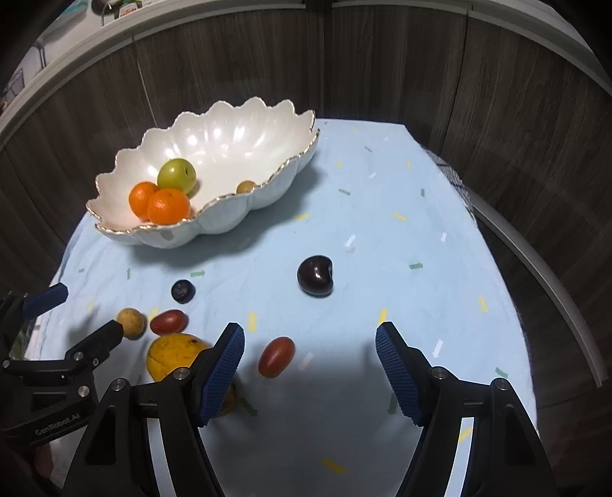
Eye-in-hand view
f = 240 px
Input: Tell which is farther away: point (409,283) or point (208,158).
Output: point (208,158)
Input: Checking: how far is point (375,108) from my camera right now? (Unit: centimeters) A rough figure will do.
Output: 42 centimeters
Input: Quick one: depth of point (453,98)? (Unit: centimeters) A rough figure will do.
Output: 26 centimeters
